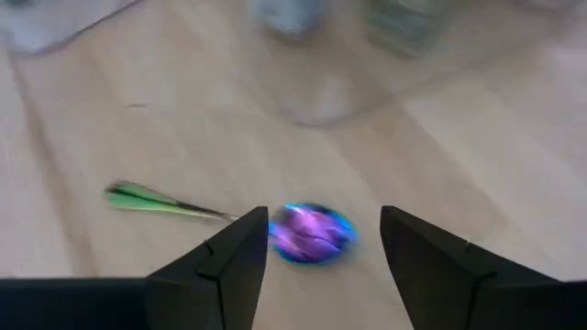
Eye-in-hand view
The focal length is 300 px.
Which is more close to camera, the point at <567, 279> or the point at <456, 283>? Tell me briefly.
The point at <456, 283>, by the look of it.

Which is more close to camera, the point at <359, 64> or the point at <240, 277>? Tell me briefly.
The point at <240, 277>, by the look of it.

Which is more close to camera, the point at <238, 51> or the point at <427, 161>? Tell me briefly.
The point at <427, 161>, by the look of it.

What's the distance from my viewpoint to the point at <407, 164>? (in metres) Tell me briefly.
Estimated at 0.162 metres.

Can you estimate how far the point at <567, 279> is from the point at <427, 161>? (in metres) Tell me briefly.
Estimated: 0.084 metres.

